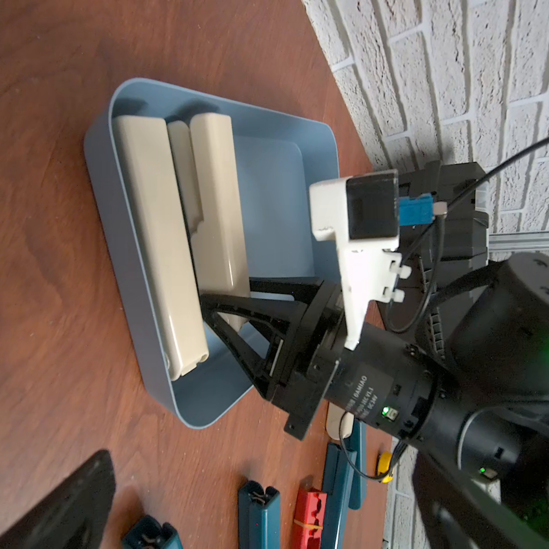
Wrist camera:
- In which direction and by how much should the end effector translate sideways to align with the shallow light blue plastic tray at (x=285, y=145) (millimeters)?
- right by 18 millimeters
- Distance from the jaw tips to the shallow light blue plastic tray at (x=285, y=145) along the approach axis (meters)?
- 0.302 meters
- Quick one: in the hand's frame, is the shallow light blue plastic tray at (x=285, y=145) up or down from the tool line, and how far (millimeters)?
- up by 60 millimeters
